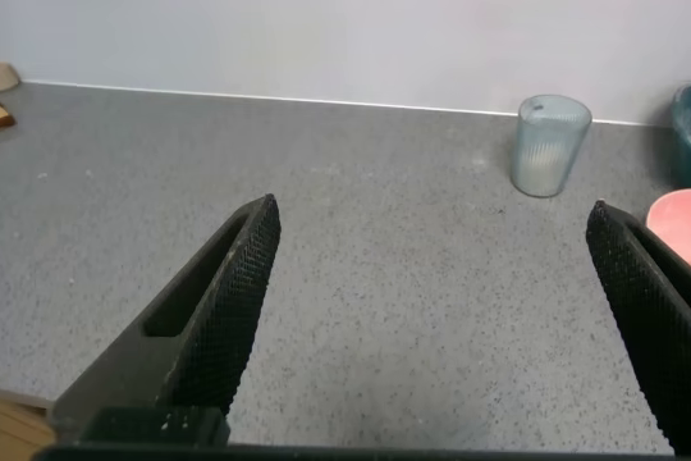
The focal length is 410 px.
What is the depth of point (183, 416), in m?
0.061
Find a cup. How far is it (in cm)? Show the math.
Position in the image: (550, 145)
Edge pixels: (524, 192), (562, 96)
Size in the image = sqrt((562 - 524)^2 + (192 - 96)^2) = 103 px
True size ≈ 12.8 cm
Distance = focal length * true size / size in the image = 410 * 12.8 / 103 = 51.0 cm
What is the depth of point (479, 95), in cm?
68.4
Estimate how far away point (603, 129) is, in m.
0.648
